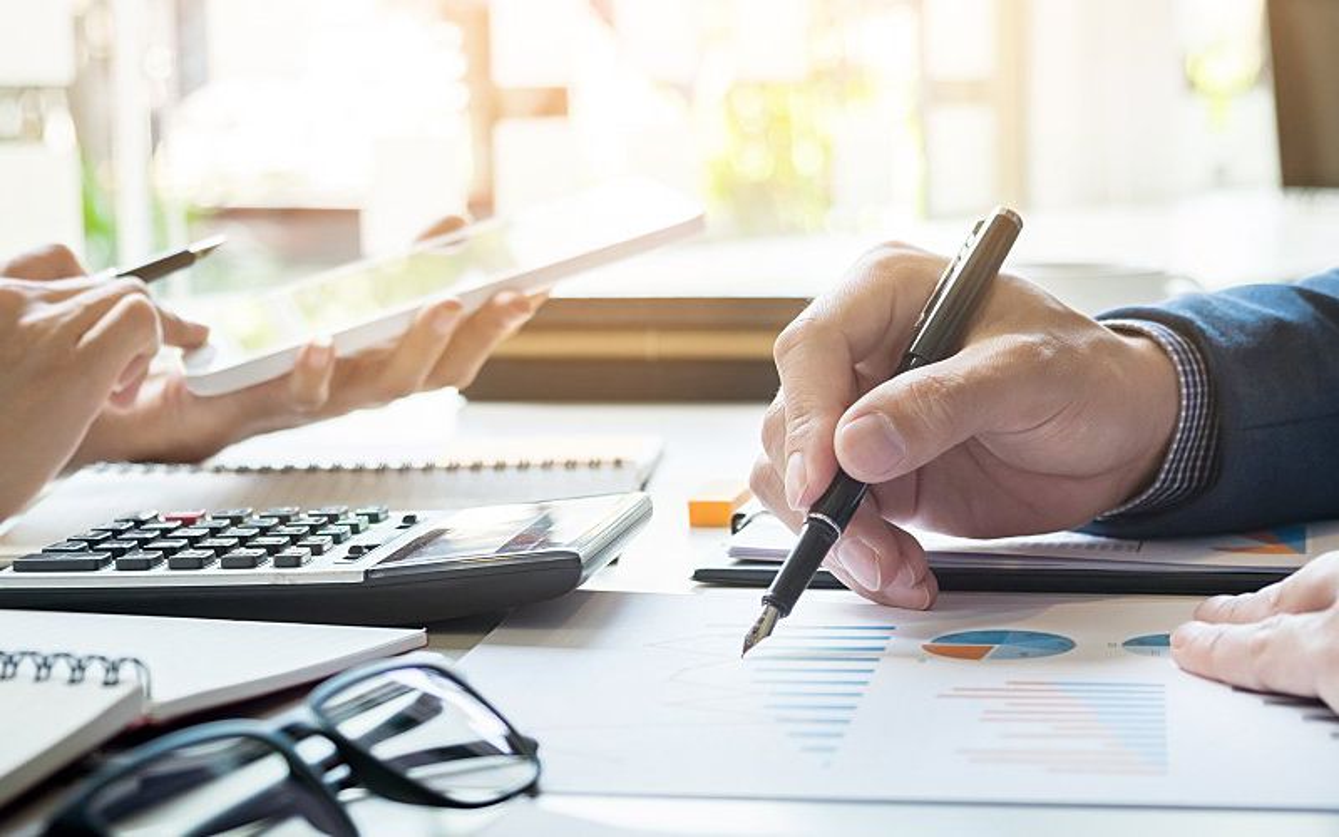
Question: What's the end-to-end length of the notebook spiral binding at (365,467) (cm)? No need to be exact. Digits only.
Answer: 18

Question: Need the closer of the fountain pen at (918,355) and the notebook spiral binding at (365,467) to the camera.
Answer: fountain pen

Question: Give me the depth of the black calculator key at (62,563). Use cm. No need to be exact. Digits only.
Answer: 71

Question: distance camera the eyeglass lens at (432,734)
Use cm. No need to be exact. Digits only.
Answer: 61

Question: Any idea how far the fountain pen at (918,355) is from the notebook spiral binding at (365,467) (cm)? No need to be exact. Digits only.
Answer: 24

